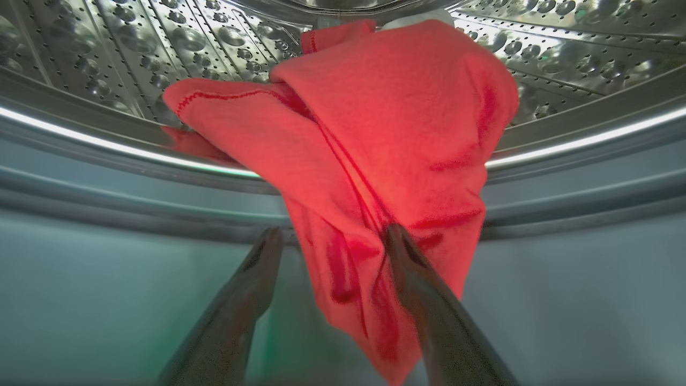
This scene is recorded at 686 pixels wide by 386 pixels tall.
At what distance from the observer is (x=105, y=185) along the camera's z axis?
0.114 m

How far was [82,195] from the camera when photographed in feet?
0.360

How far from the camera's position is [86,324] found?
9.1 centimetres

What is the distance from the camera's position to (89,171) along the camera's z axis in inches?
4.43

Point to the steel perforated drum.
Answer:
[134, 49]

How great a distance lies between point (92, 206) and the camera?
0.111 m

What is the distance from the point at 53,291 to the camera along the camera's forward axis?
0.297 ft

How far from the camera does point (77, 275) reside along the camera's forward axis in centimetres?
9.6
